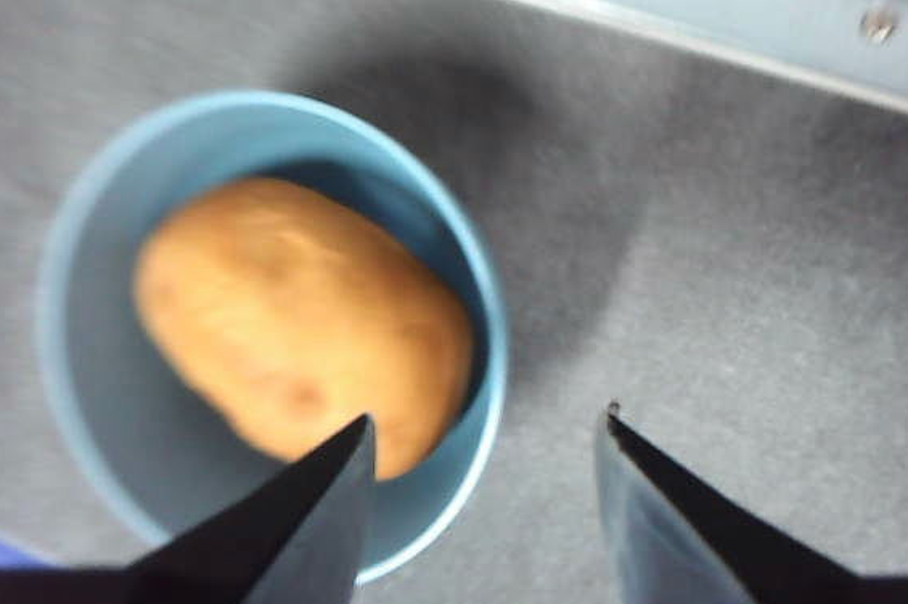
Tell me whether the bowl located at <103, 230> is above or below the gripper axis in the wrist view, and how far.
Up: 0.8 inches.
to reach the potato located at <302, 328> the gripper should move how much each direction in its frame
Left: 1.7 inches, then up: 0.2 inches, then forward: 1.5 inches.
How far is the bowl located at <103, 230> from where the picture was taken?
7.3 inches.
I need to line up with the bowl located at <103, 230>. How far sideways?
Left: 3.9 inches.
